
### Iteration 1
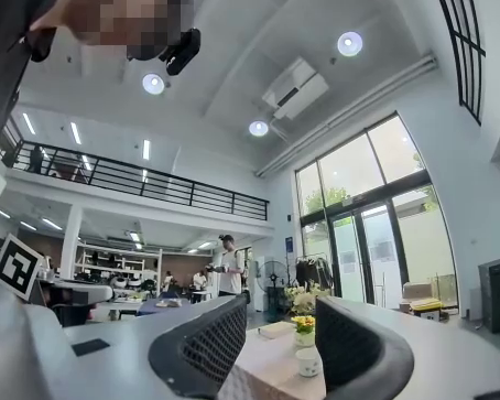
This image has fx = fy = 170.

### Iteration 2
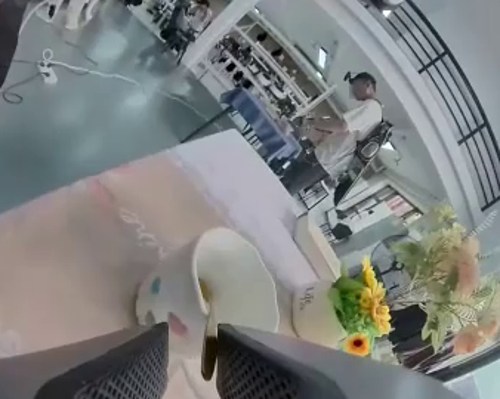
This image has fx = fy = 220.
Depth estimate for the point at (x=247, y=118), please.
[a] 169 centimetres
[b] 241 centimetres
a

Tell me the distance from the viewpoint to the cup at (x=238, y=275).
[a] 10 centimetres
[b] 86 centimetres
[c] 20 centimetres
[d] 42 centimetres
c

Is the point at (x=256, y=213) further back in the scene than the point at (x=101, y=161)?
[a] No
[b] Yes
a

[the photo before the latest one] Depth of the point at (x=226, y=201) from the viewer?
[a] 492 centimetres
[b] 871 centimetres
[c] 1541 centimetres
a

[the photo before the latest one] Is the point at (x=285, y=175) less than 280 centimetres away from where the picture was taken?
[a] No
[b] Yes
a

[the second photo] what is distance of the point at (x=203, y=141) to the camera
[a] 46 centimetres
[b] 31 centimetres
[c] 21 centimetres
a

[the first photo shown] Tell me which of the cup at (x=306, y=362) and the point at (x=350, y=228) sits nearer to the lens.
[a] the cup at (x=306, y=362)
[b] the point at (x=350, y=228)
a

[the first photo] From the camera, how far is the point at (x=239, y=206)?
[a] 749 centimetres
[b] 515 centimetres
b

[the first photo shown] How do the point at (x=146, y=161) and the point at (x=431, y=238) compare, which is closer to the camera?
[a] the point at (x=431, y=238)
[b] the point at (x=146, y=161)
a

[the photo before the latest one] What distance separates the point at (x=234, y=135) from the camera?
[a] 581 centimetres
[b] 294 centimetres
a

